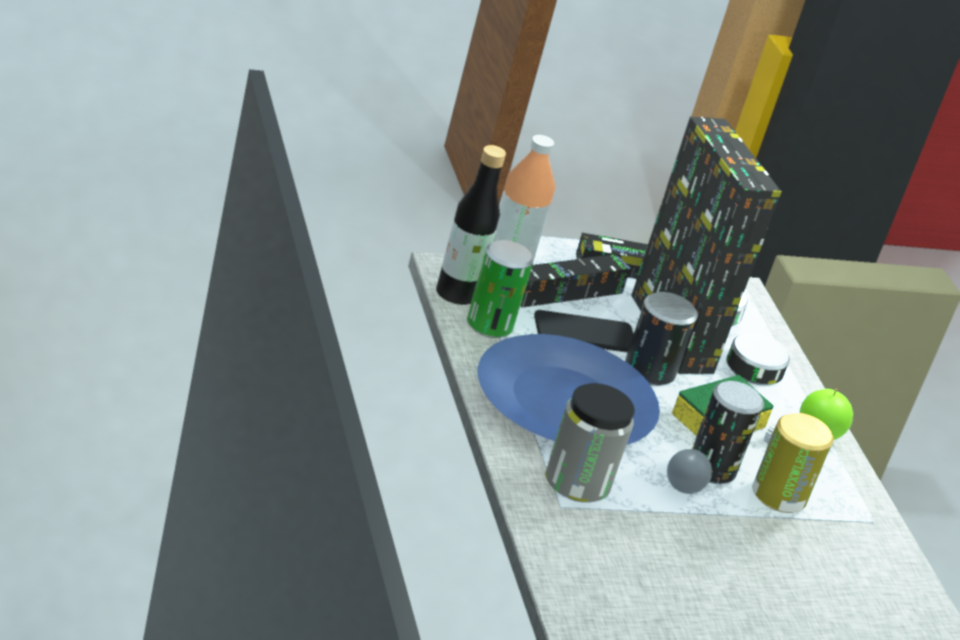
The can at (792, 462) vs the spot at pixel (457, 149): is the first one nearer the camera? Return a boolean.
true

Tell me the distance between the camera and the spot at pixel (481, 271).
approx. 8.5 feet

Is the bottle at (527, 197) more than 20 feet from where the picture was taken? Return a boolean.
false

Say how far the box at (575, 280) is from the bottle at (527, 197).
approx. 0.5 feet

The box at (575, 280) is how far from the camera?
approx. 9.0 feet

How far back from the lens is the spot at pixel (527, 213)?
approx. 8.8 feet

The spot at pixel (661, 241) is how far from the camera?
approx. 8.9 feet

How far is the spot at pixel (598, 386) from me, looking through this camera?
approx. 7.7 feet

